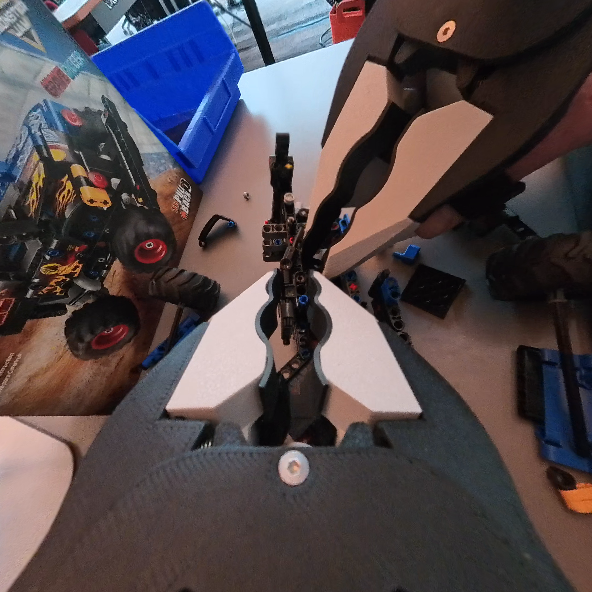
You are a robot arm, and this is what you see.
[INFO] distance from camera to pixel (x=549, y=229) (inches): 6.6
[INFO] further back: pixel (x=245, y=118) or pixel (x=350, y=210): pixel (x=245, y=118)
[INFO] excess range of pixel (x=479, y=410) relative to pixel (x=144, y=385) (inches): 2.8
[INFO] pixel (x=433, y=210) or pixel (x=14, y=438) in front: pixel (x=433, y=210)
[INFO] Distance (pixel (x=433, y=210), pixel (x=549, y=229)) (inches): 5.3
